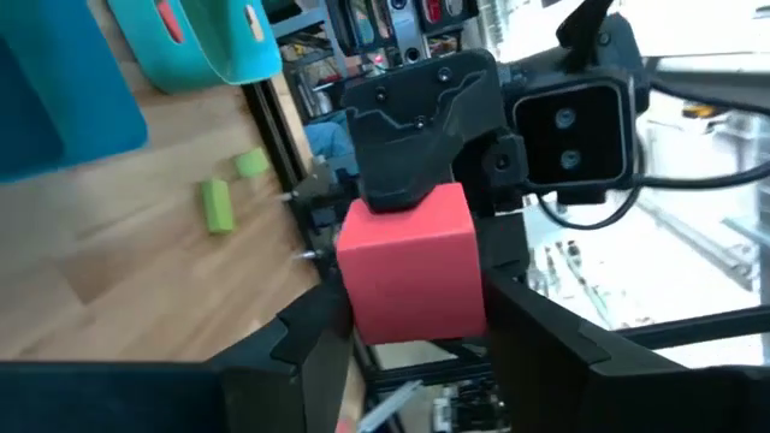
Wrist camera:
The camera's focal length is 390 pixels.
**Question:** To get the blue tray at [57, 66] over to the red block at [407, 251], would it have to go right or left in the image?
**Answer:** right

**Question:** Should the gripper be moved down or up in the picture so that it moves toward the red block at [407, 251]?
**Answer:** up

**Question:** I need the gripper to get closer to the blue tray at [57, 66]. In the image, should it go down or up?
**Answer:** up

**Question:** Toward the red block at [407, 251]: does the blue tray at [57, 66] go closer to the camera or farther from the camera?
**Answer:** closer

